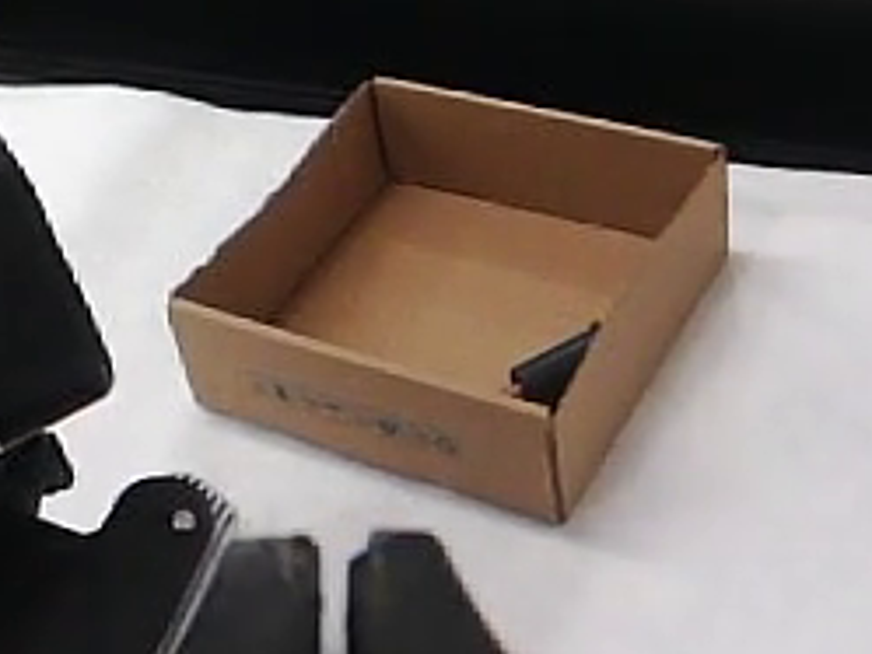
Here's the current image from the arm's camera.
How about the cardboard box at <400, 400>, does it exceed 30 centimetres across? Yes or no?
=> no
